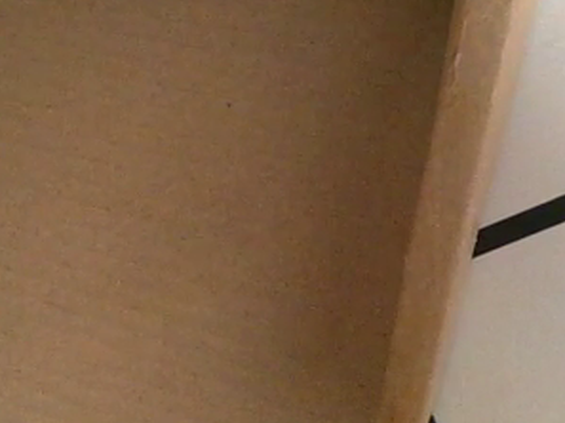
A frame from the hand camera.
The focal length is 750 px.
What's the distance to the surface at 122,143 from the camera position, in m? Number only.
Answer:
0.141
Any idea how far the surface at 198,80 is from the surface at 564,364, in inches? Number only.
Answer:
3.1
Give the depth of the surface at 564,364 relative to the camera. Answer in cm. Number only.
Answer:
11.3
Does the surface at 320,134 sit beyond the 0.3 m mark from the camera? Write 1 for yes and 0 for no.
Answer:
0
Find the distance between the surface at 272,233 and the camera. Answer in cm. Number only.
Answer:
13.1
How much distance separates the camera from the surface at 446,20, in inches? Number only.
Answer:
4.8
